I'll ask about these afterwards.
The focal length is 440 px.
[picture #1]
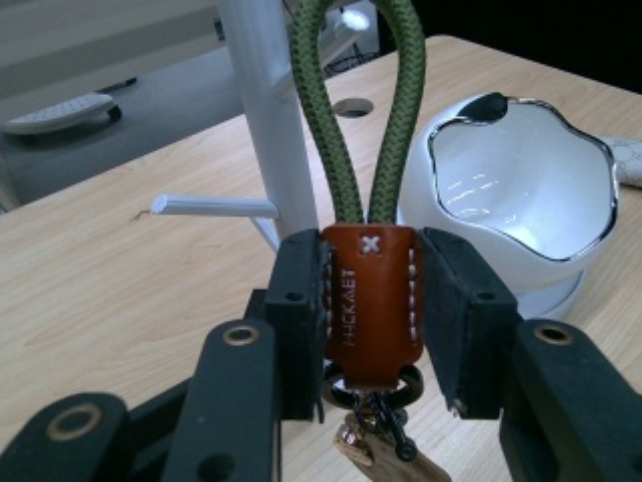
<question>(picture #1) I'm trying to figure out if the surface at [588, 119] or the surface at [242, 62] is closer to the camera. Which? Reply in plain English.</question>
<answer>From the camera's viewpoint, the closer of the surface at [588, 119] and the surface at [242, 62] is the surface at [242, 62].</answer>
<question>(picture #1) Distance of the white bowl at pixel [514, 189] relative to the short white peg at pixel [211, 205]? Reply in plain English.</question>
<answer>The real-world distance between the short white peg at pixel [211, 205] and the white bowl at pixel [514, 189] is approximately 22.7 cm.</answer>
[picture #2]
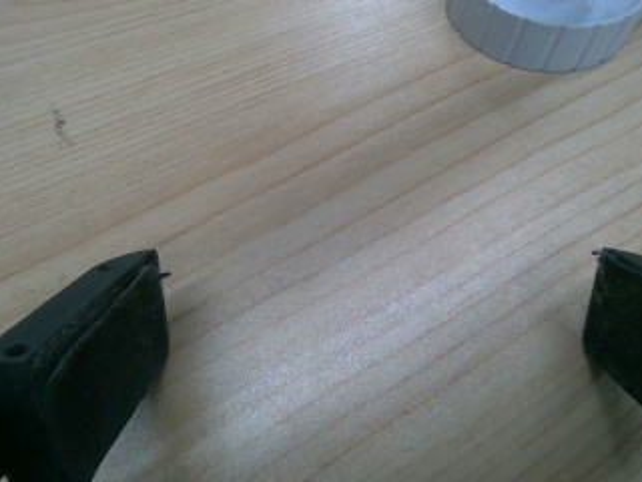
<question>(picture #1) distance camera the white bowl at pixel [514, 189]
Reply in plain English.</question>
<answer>The white bowl at pixel [514, 189] appears at a camera distance of 30.0 cm.</answer>
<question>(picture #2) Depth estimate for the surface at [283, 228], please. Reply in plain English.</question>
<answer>The z-distance from the camera to the surface at [283, 228] is 10.7 cm.</answer>
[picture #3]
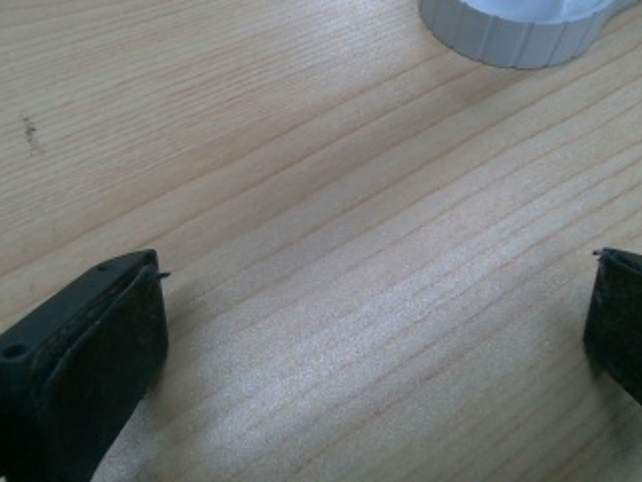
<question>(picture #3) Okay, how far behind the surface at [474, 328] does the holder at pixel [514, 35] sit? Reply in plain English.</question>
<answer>The additional distance from the camera to the holder at pixel [514, 35], beyond the surface at [474, 328], is 2.6 cm.</answer>
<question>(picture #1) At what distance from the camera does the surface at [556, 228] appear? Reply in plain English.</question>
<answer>The distance from the camera to the surface at [556, 228] is 27.1 cm.</answer>
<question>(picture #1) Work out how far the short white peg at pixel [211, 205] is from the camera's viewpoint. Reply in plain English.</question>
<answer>The range from the camera to the short white peg at pixel [211, 205] is 15.7 cm.</answer>
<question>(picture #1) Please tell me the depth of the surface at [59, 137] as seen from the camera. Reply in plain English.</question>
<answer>The estimated depth of the surface at [59, 137] from the camera is 175.2 cm.</answer>
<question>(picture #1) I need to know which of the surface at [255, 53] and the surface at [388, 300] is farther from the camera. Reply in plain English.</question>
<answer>When the surface at [255, 53] and the surface at [388, 300] are compared by camera distance, the farther is the surface at [255, 53].</answer>
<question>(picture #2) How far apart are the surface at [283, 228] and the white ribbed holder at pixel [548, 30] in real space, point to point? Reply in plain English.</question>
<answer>The real-world distance between the surface at [283, 228] and the white ribbed holder at pixel [548, 30] is approximately 9.1 cm.</answer>
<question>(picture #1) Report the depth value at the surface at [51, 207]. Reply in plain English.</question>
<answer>The surface at [51, 207] is at a depth of 42.8 cm.</answer>
